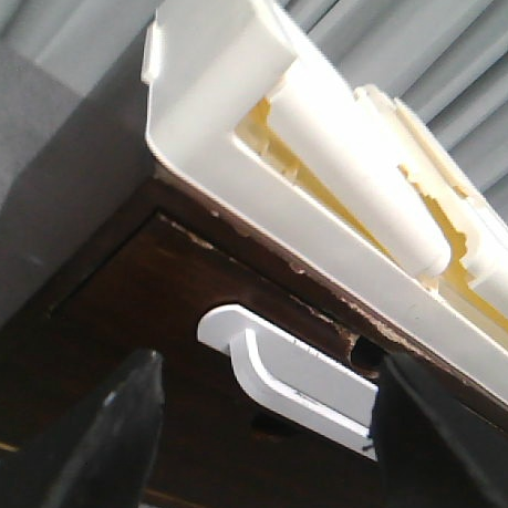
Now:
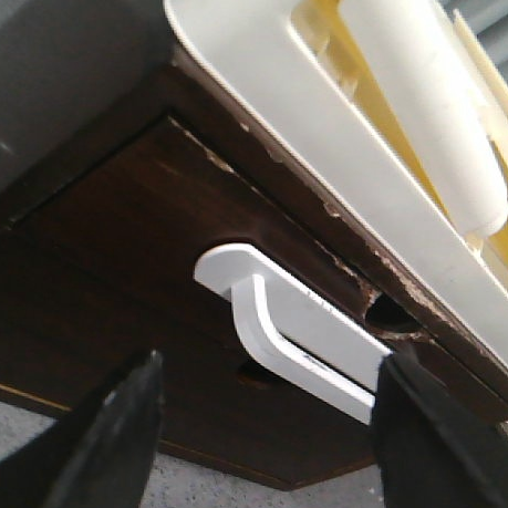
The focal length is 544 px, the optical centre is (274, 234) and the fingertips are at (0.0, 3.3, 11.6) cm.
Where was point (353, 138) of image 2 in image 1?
[301, 211]
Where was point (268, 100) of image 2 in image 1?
[230, 191]
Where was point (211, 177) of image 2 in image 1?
[198, 255]
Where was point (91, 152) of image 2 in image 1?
[105, 248]
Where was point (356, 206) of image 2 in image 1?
[318, 263]
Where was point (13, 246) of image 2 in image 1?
[53, 329]
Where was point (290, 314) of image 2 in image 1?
[281, 361]
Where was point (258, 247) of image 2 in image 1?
[245, 306]
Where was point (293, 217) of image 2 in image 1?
[268, 278]
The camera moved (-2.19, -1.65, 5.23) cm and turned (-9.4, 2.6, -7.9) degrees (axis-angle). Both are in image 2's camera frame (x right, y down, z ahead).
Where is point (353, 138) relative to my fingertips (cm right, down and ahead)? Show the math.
Match in image 1: (301, 211)
Lens distortion: small
Without the rotation = (301, 211) rotated by (9.4, -2.6, 7.9) degrees = (286, 123)
Parallax in x = 286 - 353 = -67 px
Pixels from centre = 286 - 274 = 12 px
Depth = (focal length · move right - pixels from centre · move ahead) / parallax = (544 · (-2.19) - 12 · 5.23) / (-67) = (-1191.36 - 62.76) / (-67) = -1254.12 / (-67) = 18.7 cm
Right of the camera = (x - centre x) · depth / focal length = (353 - 274) · 18.7 / 544 = 2.7 cm
Down from the camera = (y - centre y) · depth / focal length = (138 - 234) · 18.7 / 544 = -3.3 cm
Offset = (right, down, depth) - fingertips = (2.7, -3.3, 18.7) - (0.0, 3.3, 11.6) = (2.7, -6.6, 7.1) cm
Would the fingertips close on that exact spot? no
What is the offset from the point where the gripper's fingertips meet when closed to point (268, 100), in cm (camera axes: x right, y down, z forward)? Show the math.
Match in image 1: (230, 191)
Lens distortion: small
Without the rotation = (230, 191) rotated by (9.4, -2.6, 7.9) degrees = (216, 91)
Parallax in x = 216 - 268 = -52 px
Pixels from centre = 216 - 274 = -58 px
Depth = (focal length · move right - pixels from centre · move ahead) / parallax = (544 · (-2.19) - (-58) · 5.23) / (-52) = (-1191.36 - (-303.34)) / (-52) = -888.02 / (-52) = 17.1 cm
Right of the camera = (x - centre x) · depth / focal length = (268 - 274) · 17.1 / 544 = -0.2 cm
Down from the camera = (y - centre y) · depth / focal length = (100 - 234) · 17.1 / 544 = -4.2 cm
Offset = (right, down, depth) - fingertips = (-0.2, -4.2, 17.1) - (0.0, 3.3, 11.6) = (-0.2, -7.5, 5.5) cm
Would the fingertips close on that exact spot? no
